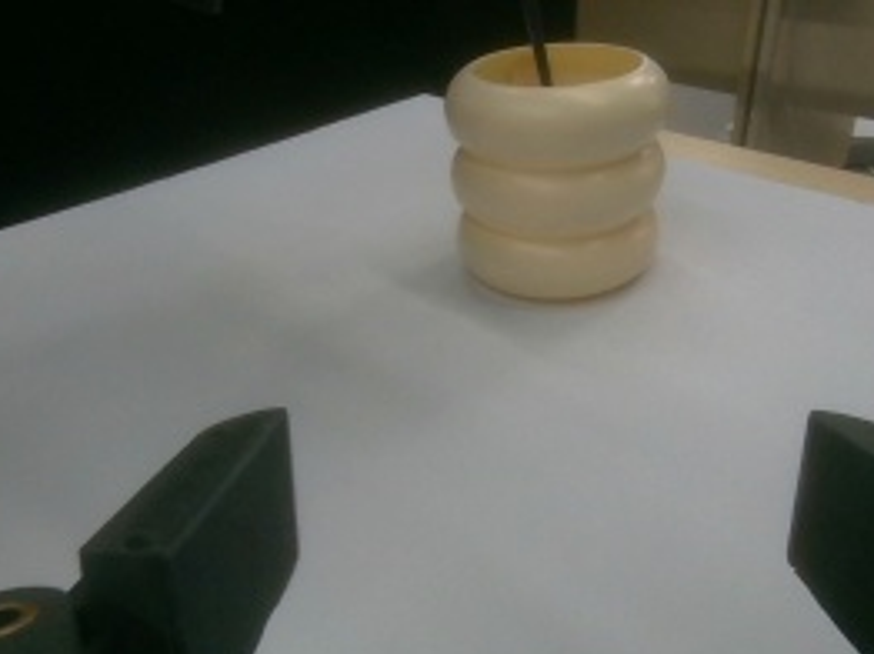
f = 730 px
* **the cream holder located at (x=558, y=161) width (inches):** 3.7
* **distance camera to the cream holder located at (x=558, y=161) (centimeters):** 30.3
